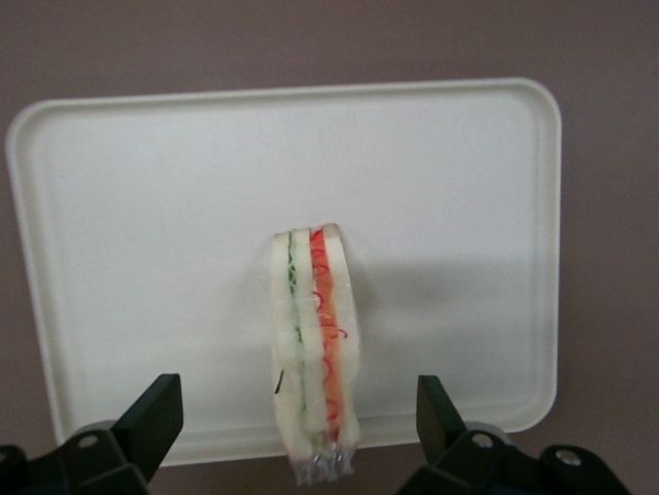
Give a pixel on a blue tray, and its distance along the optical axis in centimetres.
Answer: I don't see any blue tray in this image.
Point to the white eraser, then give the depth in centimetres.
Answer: There isn't a white eraser in this view.
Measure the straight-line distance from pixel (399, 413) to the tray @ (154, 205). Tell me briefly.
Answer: Looks like 24.1 cm.
